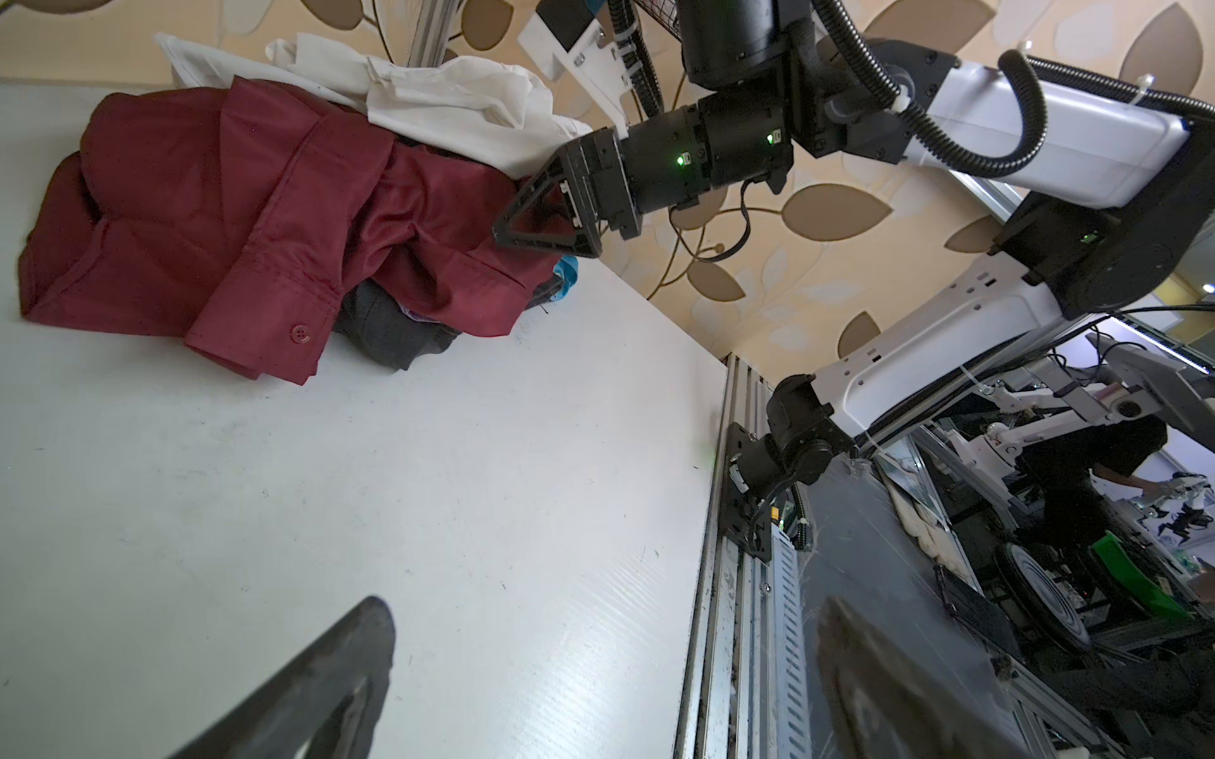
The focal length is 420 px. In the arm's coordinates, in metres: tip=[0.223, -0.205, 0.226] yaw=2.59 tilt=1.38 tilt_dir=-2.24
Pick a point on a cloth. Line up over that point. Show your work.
Cloth: pixel (230, 203)
Going straight down, the gripper lands: below the picture
Error right in the picture ≈ -0.214 m
Error up in the picture ≈ 0.246 m
Picture right, in the arm's axes = (cos(yaw), sin(yaw)) = (cos(2.59), sin(2.59)) = (-0.852, 0.524)
Picture up, in the arm's axes = (-sin(yaw), cos(yaw)) = (-0.524, -0.852)
Move = error right × picture right + error up × picture up = -0.214 × (-0.852, 0.524) + 0.246 × (-0.524, -0.852) = (0.053, -0.322) m
Target = tip + move = (0.223, -0.205) + (0.053, -0.322) = (0.276, -0.527) m
Length of the move = √(0.053² + (-0.322)²) = 0.326 m
Lined up to begin with (within 0.02 m)? 0.326 ≥ 0.02, so no
